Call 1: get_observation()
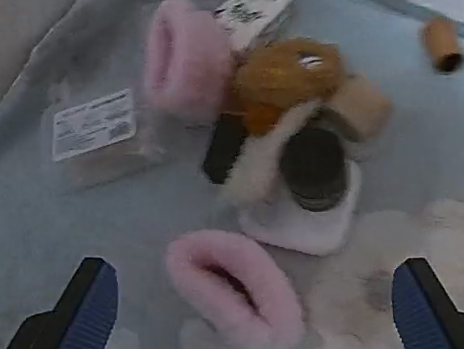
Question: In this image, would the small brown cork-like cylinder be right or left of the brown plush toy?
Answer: right

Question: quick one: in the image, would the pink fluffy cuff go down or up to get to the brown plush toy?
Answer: up

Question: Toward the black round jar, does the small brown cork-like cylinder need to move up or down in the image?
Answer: down

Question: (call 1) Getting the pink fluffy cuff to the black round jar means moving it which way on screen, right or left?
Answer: right

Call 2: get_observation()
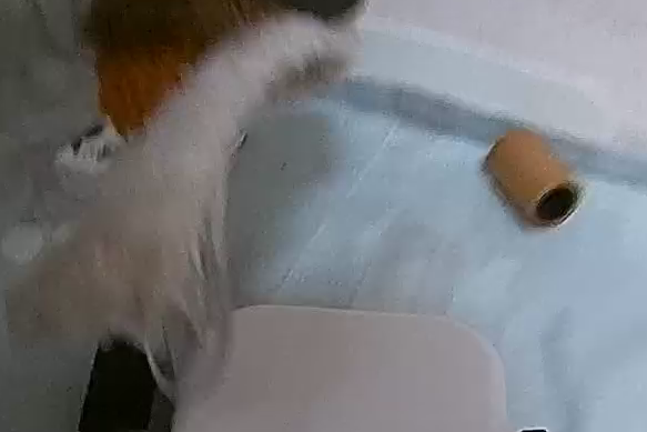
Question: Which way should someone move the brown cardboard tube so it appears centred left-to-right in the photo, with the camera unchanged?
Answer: left

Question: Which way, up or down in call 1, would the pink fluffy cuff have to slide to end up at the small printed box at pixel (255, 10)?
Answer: up

